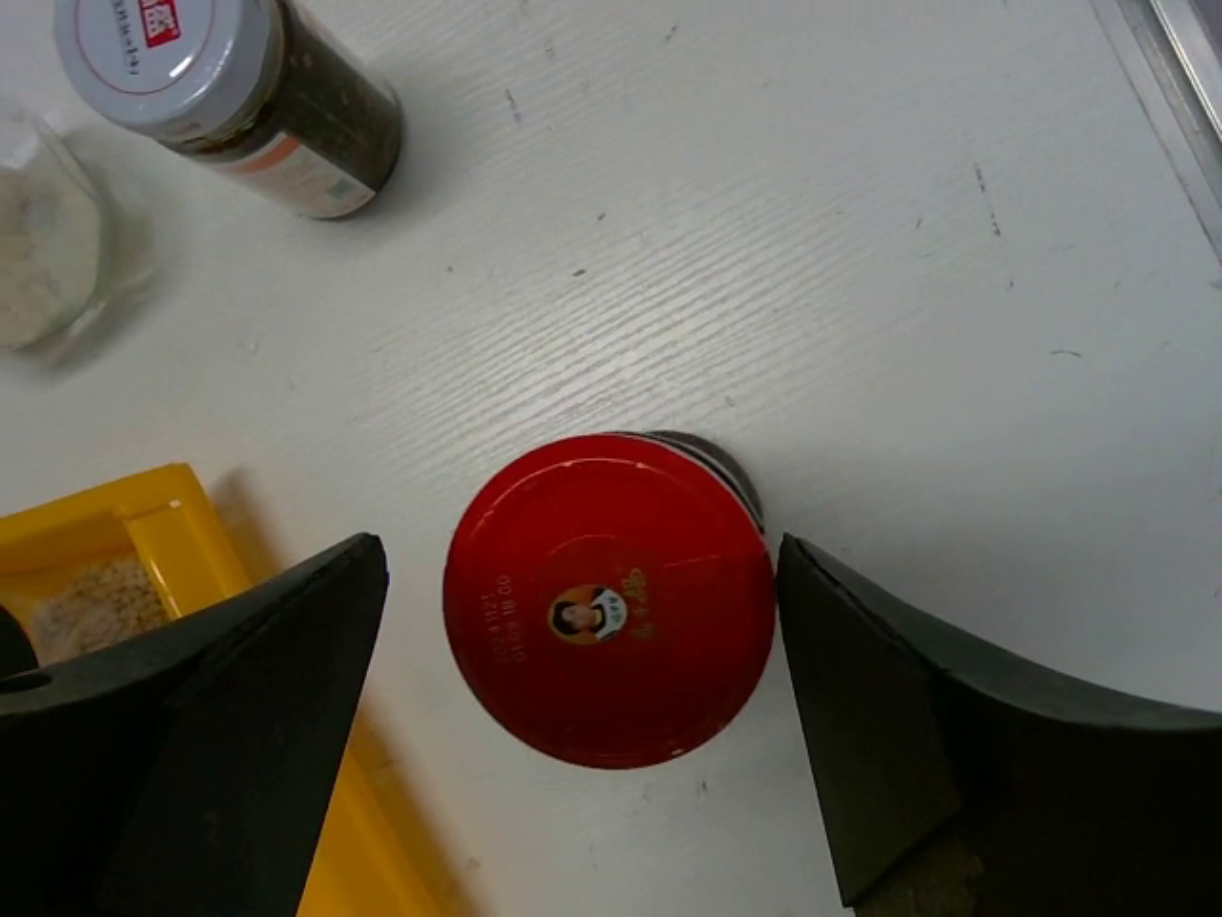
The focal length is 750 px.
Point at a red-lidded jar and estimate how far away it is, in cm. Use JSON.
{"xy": [608, 568], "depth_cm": 14.3}
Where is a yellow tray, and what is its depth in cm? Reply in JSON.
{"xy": [159, 514], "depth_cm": 27.1}
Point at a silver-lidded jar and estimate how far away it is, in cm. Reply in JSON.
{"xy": [239, 85], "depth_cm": 20.7}
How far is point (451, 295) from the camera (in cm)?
29.0
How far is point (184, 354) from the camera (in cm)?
31.4
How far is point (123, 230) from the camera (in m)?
0.317
